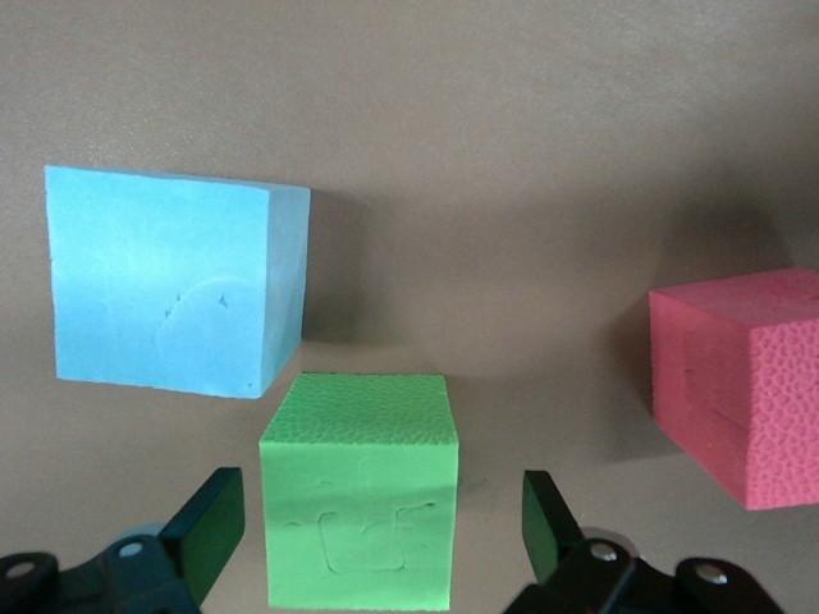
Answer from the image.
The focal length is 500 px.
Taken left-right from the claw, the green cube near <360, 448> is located 0.6 cm to the left.
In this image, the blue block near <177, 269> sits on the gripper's left.
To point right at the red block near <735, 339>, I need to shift 10.6 cm to the right and 5.5 cm up.
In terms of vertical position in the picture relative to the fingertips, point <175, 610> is further down.
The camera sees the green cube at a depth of 15.0 cm.
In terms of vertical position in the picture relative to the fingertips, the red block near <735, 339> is further up.
